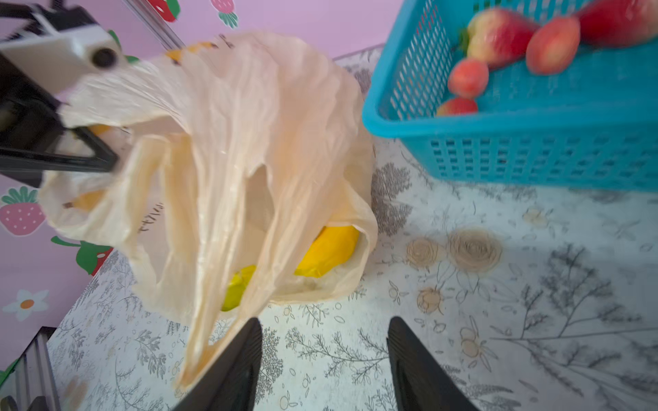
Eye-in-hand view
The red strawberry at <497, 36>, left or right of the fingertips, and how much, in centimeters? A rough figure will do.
18 cm right
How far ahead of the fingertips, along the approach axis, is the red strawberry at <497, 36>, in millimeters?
226 mm
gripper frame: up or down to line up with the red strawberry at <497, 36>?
up
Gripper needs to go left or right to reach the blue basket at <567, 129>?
right
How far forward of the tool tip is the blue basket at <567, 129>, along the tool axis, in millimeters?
54 mm
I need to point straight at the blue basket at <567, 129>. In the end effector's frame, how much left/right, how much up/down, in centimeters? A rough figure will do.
12 cm right, 7 cm up
